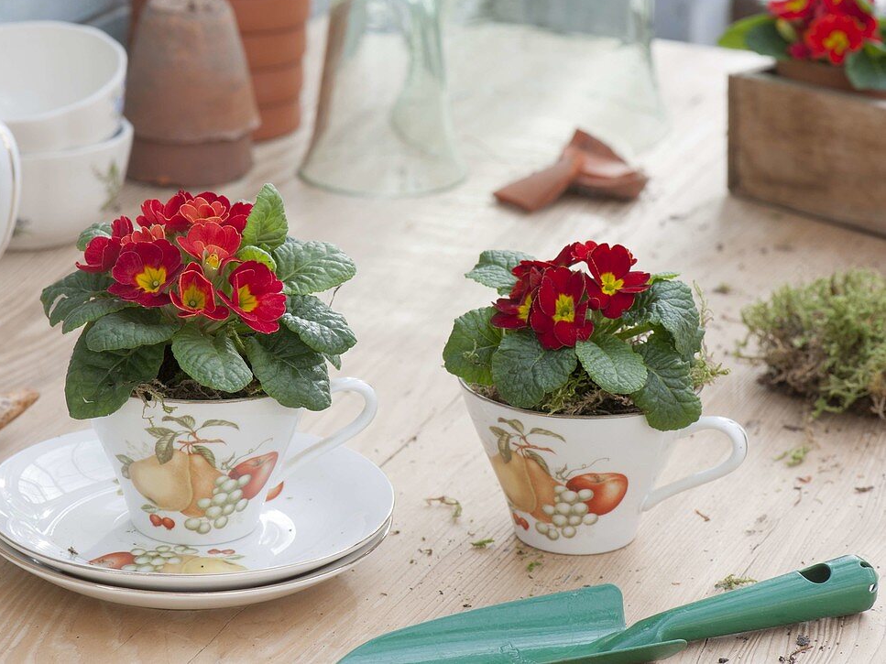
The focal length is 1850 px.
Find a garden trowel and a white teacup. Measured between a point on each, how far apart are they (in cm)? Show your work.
Garden trowel: pixel (607, 632), depth ≈ 69.5 cm
White teacup: pixel (211, 461), depth ≈ 69.8 cm
Gap across the image ≈ 16.2 cm
Depth gap = 69.8 − 69.5 = 0.3 cm
Total distance = √(gap across the image² + depth gap²) = √(16.2² + 0.3²) = 16.2 cm
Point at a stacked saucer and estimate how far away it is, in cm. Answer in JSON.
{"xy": [144, 571], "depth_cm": 69.9}
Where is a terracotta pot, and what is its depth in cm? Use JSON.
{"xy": [190, 161], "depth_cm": 114.3}
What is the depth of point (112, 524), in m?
0.73
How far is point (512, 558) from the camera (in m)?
0.75
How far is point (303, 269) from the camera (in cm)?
70.9
